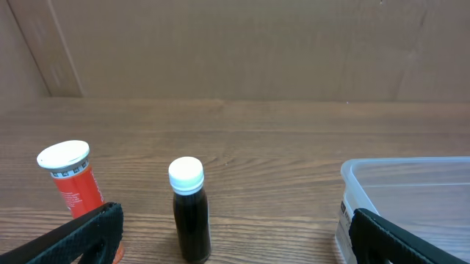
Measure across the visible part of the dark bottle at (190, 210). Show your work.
Physical size ≈ 3.0 cm
Endpoints: (174, 212), (208, 208)
Apparent size = √((208 - 174)² + (212 - 208)²) = 34 px
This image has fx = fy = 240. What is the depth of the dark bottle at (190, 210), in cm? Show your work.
Distance from the camera = focal length × physical size / apparent size = 240 × 3.0 / 34 = 21.2 cm
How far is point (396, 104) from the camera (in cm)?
58.8
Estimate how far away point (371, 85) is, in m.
0.583
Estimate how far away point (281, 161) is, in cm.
39.3
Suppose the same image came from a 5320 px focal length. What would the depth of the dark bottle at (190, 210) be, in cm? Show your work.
Distance from the camera = focal length × physical size / apparent size = 5320 × 3.0 / 34 = 469.4 cm
